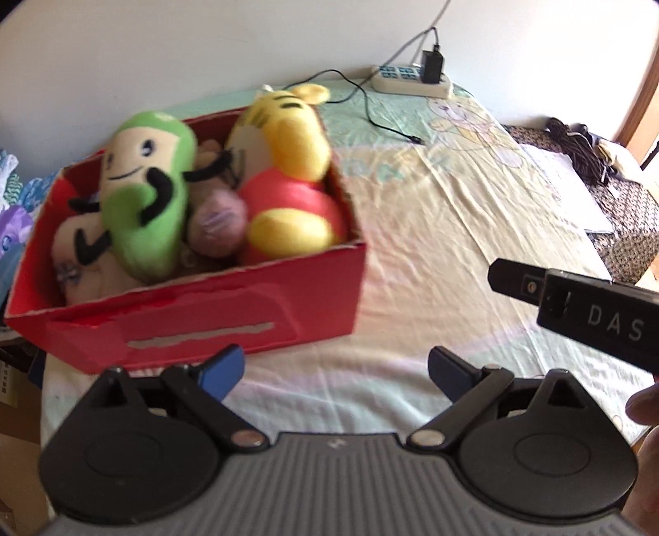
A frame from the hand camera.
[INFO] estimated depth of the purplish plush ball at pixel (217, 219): 169 mm
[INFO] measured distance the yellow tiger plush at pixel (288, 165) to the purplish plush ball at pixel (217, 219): 57 mm
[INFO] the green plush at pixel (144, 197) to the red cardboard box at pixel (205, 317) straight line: 85 mm
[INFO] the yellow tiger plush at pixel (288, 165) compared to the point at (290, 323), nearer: the yellow tiger plush at pixel (288, 165)
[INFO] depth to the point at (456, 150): 429 mm
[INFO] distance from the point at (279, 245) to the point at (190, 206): 84 mm
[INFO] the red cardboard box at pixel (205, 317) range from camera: 180 mm
